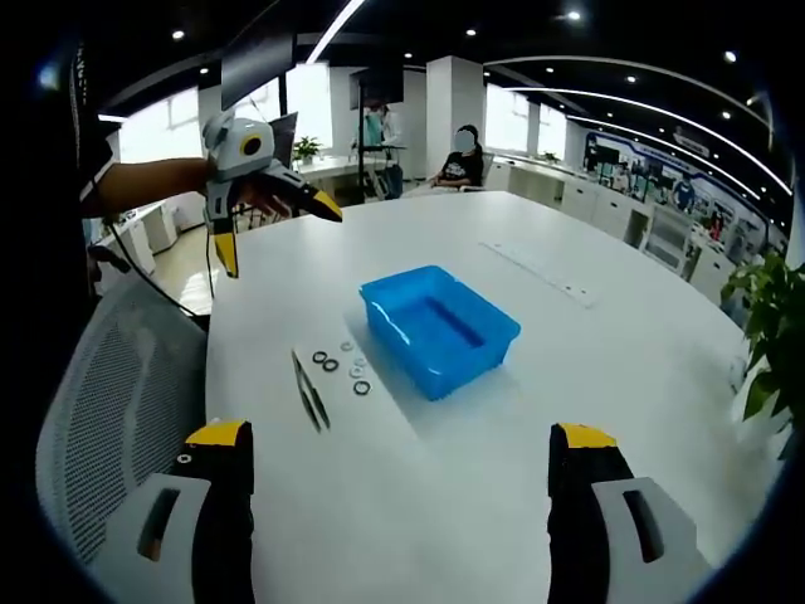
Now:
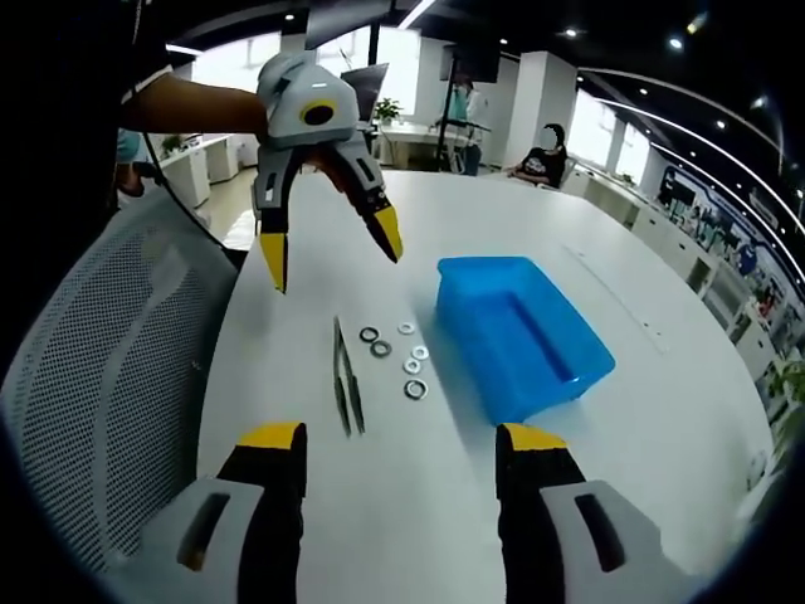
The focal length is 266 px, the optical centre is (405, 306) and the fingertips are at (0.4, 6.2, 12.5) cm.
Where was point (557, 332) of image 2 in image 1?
[470, 317]
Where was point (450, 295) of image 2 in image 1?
[375, 312]
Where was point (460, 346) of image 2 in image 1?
[390, 348]
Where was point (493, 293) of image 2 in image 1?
[412, 301]
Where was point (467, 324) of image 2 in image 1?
[391, 331]
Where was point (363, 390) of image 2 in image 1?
[323, 397]
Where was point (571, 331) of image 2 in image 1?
[481, 313]
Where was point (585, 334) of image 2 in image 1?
[492, 312]
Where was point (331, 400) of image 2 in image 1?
[301, 409]
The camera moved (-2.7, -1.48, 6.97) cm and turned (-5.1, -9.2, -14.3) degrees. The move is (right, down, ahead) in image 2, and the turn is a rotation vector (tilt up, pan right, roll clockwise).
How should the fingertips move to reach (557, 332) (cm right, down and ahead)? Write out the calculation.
Match in image 1: (470, 317)
Lens distortion: too large to triangulate
Estimated depth ≈ 24.6 cm
Right of the camera ≈ 16.0 cm
Down from the camera ≈ 2.7 cm
Offset = (right, down, depth) - fingertips = (16.0, 2.7, 24.6) - (0.4, 6.2, 12.5) = (15.6, -3.5, 12.1) cm
If I closed now, would that point be between the fingertips? no
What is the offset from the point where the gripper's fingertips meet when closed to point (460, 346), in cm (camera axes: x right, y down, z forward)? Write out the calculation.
Match in image 1: (390, 348)
Lens distortion: small
Corrected for the turn = (390, 348) rotated by (5.1, 9.2, 14.3) degrees = (425, 325)
Shift in x = 425 - 460 = -35 px
Pixels from centre = 425 - 405 = 20 px
Depth = (focal length × move right - pixels from centre × move ahead) / shift = (266 × (-2.7) - 20 × 6.97) / (-35) = (-718.2 - 139.4) / (-35) = -857.6 / (-35) = 24.5 cm
Right of the camera ≈ 5.2 cm
Down from the camera ≈ 3.8 cm
Offset = (right, down, depth) - fingertips = (5.2, 3.8, 24.5) - (0.4, 6.2, 12.5) = (4.8, -2.4, 12.0) cm
If I closed now, would that point be between the fingertips? no
